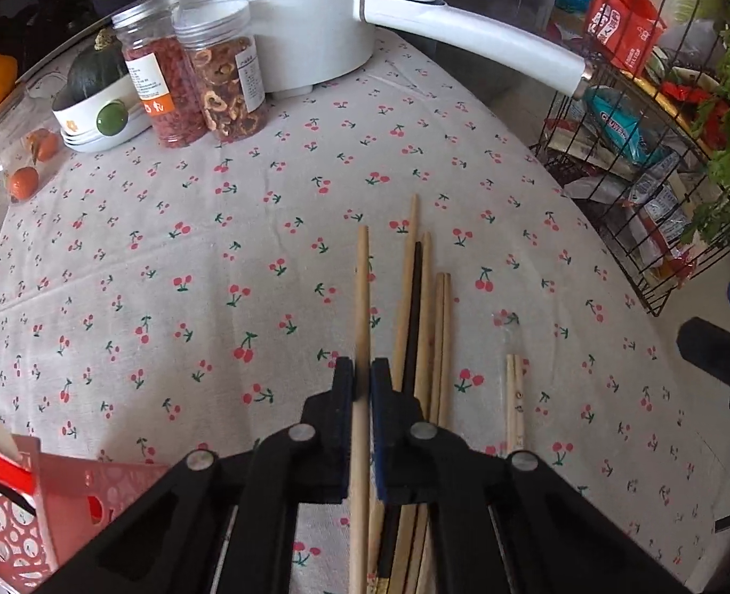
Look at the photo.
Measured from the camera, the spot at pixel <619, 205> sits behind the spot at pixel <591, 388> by 5.2 inches.
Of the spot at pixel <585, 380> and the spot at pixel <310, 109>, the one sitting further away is the spot at pixel <310, 109>.
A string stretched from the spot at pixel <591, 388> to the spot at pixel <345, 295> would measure 6.6 inches.
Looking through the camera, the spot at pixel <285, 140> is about 9.7 inches away.
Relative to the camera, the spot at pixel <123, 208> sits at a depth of 8.4 inches.
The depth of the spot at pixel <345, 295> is 7.6 inches.
